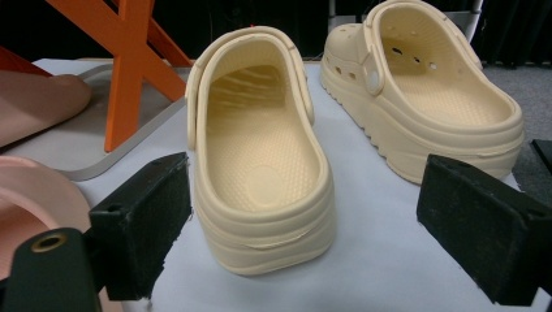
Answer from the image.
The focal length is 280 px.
I'm about to grab the cream perforated rubber clog located at [264, 202]. How wide is it in meters? -> about 0.074 m
From the camera, how far is the cream perforated rubber clog located at [264, 202] in meters? -> about 0.167 m
